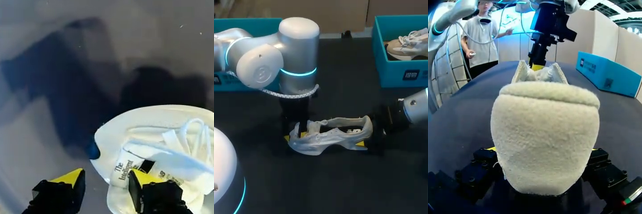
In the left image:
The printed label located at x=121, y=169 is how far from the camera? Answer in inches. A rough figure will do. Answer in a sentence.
The distance between the lens and the printed label located at x=121, y=169 is 4 inches.
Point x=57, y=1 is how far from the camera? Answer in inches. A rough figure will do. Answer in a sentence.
The distance between the lens and point x=57, y=1 is 6 inches.
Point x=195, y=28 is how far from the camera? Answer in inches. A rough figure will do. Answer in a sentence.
The distance between the lens and point x=195, y=28 is 5 inches.
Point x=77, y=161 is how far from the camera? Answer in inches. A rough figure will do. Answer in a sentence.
The distance between the lens and point x=77, y=161 is 7 inches.
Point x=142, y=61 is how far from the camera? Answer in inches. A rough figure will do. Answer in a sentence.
The distance between the lens and point x=142, y=61 is 6 inches.
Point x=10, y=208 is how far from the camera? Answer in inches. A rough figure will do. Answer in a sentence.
The distance between the lens and point x=10, y=208 is 10 inches.
